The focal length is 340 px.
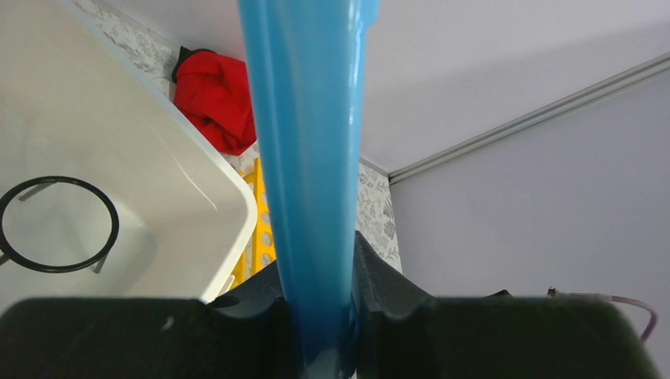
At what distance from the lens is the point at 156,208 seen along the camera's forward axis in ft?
1.390

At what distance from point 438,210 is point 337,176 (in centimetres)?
97.1

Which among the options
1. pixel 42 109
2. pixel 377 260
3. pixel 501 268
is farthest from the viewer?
pixel 501 268

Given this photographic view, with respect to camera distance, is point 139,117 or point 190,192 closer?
point 139,117

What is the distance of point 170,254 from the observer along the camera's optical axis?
0.432m

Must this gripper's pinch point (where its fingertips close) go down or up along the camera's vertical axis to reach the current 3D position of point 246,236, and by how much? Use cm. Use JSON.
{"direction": "down", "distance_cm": 2.6}

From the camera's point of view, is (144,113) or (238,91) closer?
(144,113)

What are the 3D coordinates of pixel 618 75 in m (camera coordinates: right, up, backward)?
(0.649, 0.272, -0.774)

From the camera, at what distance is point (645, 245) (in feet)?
2.223

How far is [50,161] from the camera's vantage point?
1.280 ft

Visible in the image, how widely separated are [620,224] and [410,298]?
2.838 feet

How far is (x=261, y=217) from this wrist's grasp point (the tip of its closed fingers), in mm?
359

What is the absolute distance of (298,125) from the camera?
0.201 ft

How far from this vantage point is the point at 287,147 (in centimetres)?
6.4

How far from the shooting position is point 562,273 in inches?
29.68

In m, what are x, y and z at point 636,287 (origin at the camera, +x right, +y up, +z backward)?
(0.597, -0.187, -0.669)

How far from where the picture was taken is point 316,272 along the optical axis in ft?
0.255

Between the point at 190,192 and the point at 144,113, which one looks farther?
the point at 190,192

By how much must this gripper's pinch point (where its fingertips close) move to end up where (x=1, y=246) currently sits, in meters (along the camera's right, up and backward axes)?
(-0.239, -0.020, -0.093)

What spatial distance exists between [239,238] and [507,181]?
0.776 meters

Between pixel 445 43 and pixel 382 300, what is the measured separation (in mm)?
690

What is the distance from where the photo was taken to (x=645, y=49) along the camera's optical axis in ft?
2.336

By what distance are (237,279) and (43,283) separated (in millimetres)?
206

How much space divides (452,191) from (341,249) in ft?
3.156

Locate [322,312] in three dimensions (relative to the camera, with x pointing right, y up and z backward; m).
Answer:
(-0.003, -0.029, -0.083)

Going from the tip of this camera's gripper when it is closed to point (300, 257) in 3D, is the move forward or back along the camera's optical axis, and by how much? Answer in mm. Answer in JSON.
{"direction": "back", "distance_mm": 73}

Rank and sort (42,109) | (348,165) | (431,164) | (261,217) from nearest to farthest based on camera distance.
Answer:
(348,165) < (42,109) < (261,217) < (431,164)
